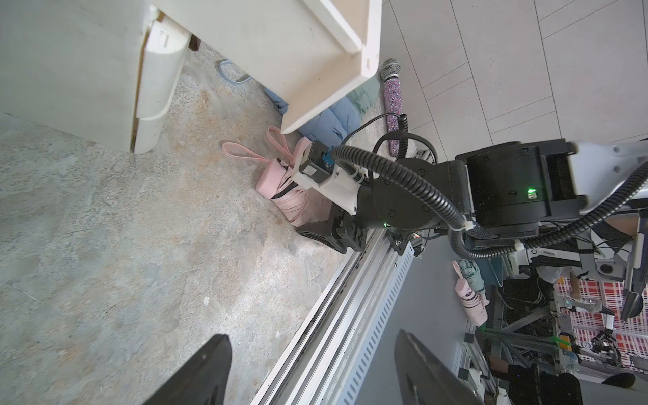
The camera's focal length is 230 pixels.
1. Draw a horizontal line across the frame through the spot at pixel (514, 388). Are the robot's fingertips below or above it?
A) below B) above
B
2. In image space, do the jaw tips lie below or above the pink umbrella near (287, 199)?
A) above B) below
B
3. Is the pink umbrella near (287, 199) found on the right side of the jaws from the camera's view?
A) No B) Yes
A
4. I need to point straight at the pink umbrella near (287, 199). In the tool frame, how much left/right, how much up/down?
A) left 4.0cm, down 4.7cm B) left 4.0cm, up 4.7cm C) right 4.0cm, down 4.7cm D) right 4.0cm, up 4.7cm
A
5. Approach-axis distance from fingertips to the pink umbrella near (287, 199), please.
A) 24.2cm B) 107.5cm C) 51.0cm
A
